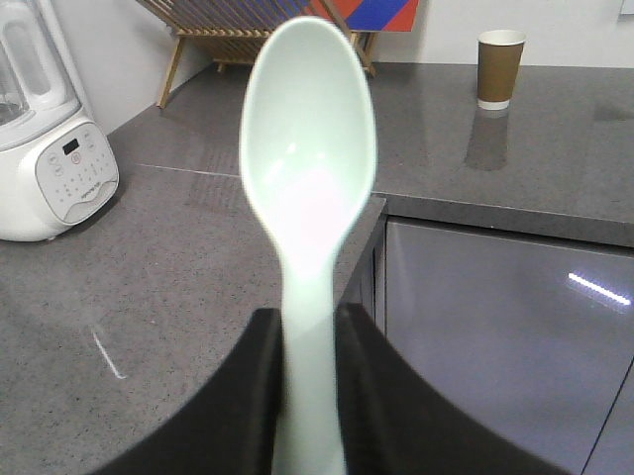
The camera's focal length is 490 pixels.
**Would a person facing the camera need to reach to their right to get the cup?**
No

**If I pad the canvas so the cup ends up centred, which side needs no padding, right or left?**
Left

